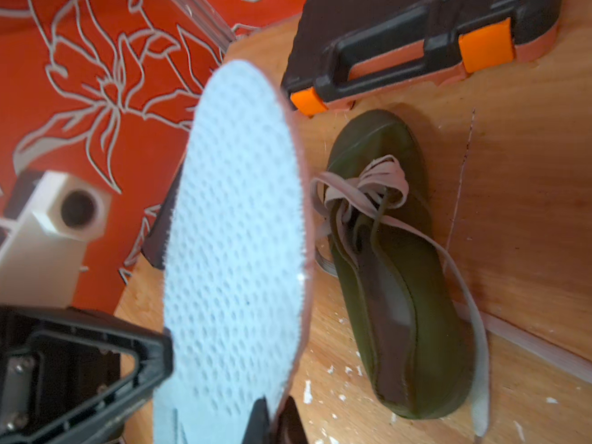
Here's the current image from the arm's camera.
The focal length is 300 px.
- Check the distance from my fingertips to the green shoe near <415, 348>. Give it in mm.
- I estimate 137mm.
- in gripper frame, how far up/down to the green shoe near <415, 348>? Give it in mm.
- Move the gripper 58mm down.
